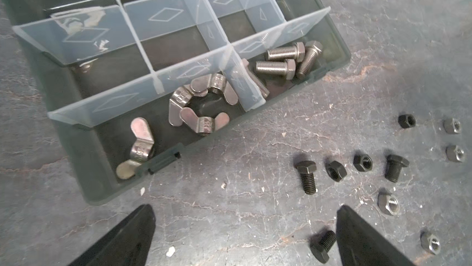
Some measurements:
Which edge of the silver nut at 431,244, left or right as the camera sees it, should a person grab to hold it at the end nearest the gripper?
left
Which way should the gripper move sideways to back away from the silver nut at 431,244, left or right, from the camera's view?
left
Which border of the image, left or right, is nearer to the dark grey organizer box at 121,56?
left
